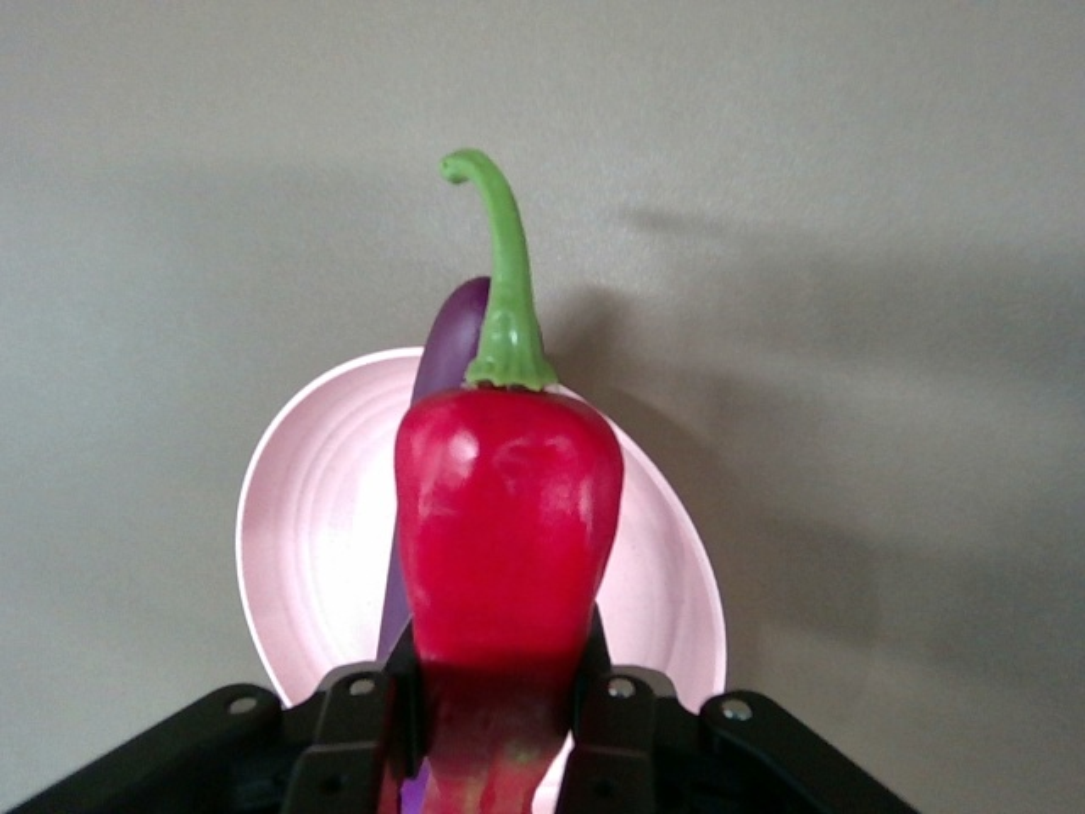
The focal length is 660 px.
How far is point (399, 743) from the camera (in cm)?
11.5
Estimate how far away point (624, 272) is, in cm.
21.8
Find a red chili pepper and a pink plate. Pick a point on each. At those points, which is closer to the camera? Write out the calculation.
Red chili pepper: pixel (506, 465), depth ~ 10.7 cm
Pink plate: pixel (317, 492), depth ~ 26.9 cm
Compare the depths: 10.7 < 26.9
Answer: red chili pepper
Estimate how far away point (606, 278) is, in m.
0.221
